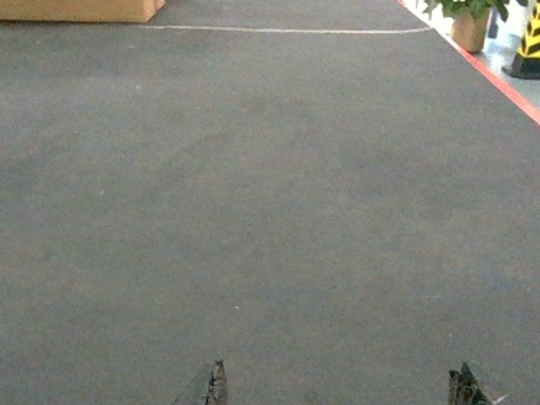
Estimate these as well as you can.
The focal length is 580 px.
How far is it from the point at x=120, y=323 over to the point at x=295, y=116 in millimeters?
548
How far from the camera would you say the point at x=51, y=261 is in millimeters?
557
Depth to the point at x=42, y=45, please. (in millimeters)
1348
